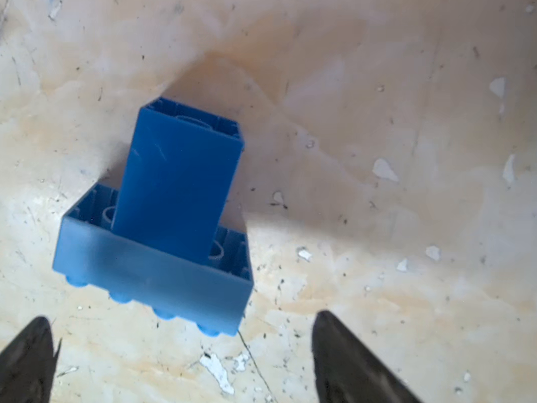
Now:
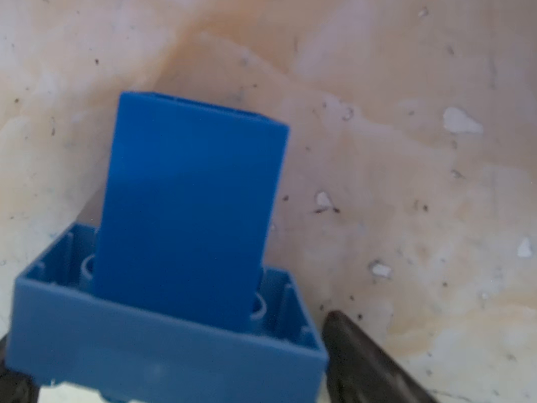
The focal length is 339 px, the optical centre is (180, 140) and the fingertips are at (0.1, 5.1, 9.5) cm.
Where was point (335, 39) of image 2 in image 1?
[315, 90]
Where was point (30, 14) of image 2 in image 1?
[101, 8]
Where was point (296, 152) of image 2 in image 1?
[267, 161]
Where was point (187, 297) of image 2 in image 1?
[170, 237]
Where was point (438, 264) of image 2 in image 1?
[344, 261]
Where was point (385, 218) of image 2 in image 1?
[317, 221]
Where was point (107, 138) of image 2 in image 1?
[137, 113]
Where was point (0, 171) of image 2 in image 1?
[54, 115]
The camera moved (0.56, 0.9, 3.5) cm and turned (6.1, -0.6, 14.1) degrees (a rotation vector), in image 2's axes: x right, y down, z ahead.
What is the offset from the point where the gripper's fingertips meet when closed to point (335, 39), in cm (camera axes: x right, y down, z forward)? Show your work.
In image 1: (315, 90)
Lens distortion: small
Without the rotation = (315, 90) rotated by (-6.1, 0.6, -14.1) degrees = (305, 95)
Parallax in y = 95 - 39 = 56 px
Pixels from centre = 95 - 140 = -45 px
Depth = (focal length * move down - pixels from centre * move ahead) / parallax = (339 * 0.9 - (-45) * 3.5) / 56 = (305.1 - (-157.5)) / 56 = 462.6 / 56 = 8.3 cm
Right of the camera: about 3.8 cm
Down from the camera: about -2.3 cm
From the fingertips = (right, down, depth) - fingertips = (3.8, -2.3, 8.3) - (0.1, 5.1, 9.5) = (3.7, -7.4, -1.2) cm
If I closed now, would that point be between the fingertips? no
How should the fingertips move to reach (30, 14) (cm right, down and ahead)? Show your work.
In image 1: (101, 8)
Lens distortion: small
Without the rotation = (101, 8) rotated by (-6.1, 0.6, -14.1) degrees = (83, 70)
Parallax in y = 70 - 14 = 56 px
Pixels from centre = 70 - 140 = -70 px
Depth = (focal length * move down - pixels from centre * move ahead) / parallax = (339 * 0.9 - (-70) * 3.5) / 56 = (305.1 - (-245)) / 56 = 550.1 / 56 = 9.8 cm
Right of the camera: about -4.4 cm
Down from the camera: about -3.4 cm
From the fingertips = (right, down, depth) - fingertips = (-4.4, -3.4, 9.8) - (0.1, 5.1, 9.5) = (-4.5, -8.5, 0.3) cm
If I closed now, would that point be between the fingertips? no
